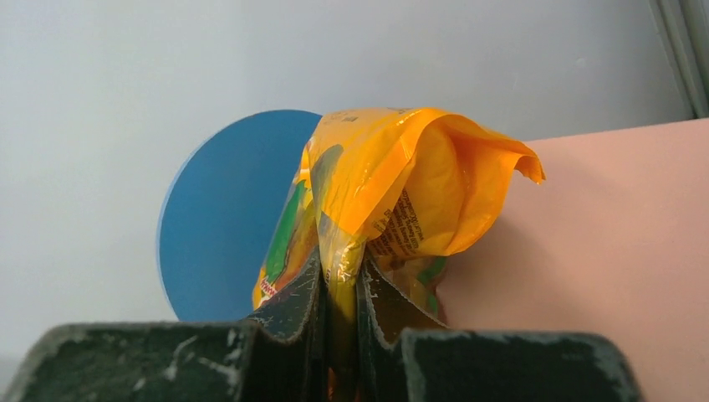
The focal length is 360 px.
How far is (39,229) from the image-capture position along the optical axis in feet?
1.635

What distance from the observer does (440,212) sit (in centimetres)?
13.4

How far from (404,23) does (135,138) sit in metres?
0.361

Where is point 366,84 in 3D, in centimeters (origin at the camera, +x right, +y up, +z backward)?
(1.5, 15.3, -46.4)

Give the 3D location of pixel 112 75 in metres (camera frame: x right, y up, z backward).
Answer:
(-0.278, 0.146, -0.409)

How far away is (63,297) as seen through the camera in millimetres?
573

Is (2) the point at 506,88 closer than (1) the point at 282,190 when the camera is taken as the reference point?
No

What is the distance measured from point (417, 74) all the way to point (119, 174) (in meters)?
0.413

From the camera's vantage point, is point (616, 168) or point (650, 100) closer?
point (616, 168)

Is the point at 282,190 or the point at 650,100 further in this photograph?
the point at 650,100

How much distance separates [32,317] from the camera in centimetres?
58.3

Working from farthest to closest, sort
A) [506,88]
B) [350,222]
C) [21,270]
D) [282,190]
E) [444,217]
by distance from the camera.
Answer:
[21,270], [506,88], [282,190], [444,217], [350,222]

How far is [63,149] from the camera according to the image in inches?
17.49

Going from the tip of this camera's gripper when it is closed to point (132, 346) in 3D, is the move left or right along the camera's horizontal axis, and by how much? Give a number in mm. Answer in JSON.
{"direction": "left", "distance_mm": 16}

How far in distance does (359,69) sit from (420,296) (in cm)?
36.3

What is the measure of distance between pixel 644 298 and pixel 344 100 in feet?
1.297

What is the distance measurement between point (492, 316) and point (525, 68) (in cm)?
41.1

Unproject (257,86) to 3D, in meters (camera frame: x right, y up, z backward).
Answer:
(-0.119, 0.143, -0.442)

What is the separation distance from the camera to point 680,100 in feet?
1.792

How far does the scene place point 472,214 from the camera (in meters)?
0.137

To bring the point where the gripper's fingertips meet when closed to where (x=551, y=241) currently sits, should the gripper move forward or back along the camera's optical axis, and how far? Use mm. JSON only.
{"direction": "forward", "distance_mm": 23}

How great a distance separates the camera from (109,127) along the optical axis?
43.9 cm

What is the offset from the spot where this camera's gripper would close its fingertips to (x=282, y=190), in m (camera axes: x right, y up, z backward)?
(-0.048, 0.030, -0.109)

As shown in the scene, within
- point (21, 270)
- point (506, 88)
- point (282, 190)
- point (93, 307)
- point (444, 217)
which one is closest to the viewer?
point (444, 217)

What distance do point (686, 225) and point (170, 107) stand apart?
18.87 inches

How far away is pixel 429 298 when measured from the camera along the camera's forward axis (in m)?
0.164

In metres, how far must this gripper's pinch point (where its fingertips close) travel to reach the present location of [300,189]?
0.045
